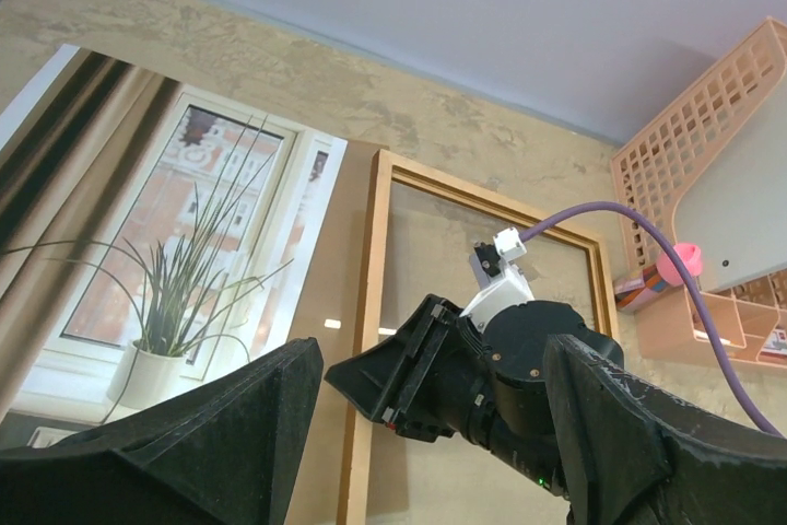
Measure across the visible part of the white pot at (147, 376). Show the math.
True size ≈ 4.7 cm
Edges: (117, 368), (174, 388)
Size in pixels = √((174 − 117)² + (388 − 368)²) = 60 px
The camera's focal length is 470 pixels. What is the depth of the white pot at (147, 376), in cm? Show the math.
Depth = focal length × true size ÷ size in pixels = 470 × 4.7 ÷ 60 = 36.8 cm
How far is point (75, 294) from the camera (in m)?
0.389
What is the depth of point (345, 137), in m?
0.565
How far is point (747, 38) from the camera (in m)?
0.536
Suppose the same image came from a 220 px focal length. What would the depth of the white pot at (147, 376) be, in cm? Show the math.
Depth = focal length × true size ÷ size in pixels = 220 × 4.7 ÷ 60 = 17.2 cm
